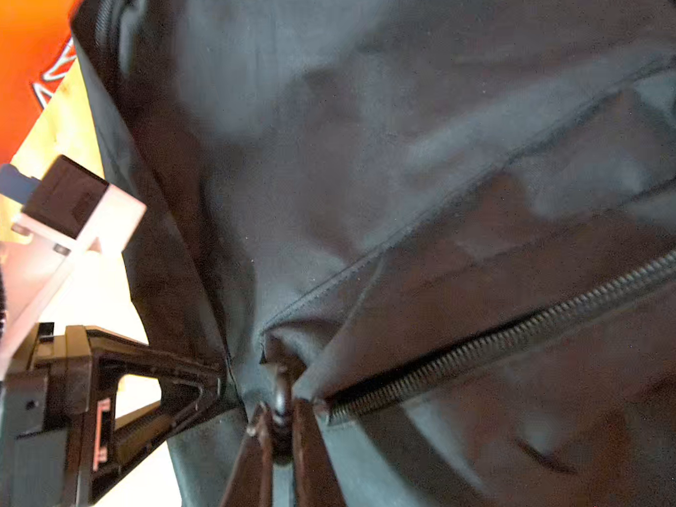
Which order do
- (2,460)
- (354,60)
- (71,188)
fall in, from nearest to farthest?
(2,460), (71,188), (354,60)

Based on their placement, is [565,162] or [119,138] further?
[119,138]

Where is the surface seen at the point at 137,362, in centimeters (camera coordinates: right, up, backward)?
(-10.3, -5.2, -15.8)

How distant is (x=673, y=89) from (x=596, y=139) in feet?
0.093

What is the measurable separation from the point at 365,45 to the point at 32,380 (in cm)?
21.6

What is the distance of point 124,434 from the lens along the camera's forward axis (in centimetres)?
15.8

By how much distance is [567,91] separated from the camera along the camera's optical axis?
14.9 centimetres

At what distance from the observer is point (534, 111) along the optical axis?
5.94 inches

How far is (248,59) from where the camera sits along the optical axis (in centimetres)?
20.2

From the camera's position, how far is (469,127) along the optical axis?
0.512 feet

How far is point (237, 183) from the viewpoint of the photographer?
203 mm

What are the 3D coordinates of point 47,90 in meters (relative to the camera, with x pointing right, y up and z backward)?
(-0.405, 0.213, -0.389)

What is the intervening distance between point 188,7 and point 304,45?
0.106m

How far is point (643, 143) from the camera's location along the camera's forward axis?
0.144 metres

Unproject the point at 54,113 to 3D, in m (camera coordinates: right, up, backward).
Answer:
(-0.353, 0.163, -0.350)

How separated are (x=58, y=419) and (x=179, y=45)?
23.4 cm

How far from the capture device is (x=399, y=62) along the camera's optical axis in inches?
6.81

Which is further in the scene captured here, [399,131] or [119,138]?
[119,138]

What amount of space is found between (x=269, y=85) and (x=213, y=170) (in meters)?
0.064

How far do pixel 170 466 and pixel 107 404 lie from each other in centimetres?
11.0

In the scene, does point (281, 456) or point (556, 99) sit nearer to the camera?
point (281, 456)

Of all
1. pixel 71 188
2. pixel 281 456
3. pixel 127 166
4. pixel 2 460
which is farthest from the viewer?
pixel 127 166

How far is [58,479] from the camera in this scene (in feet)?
0.401
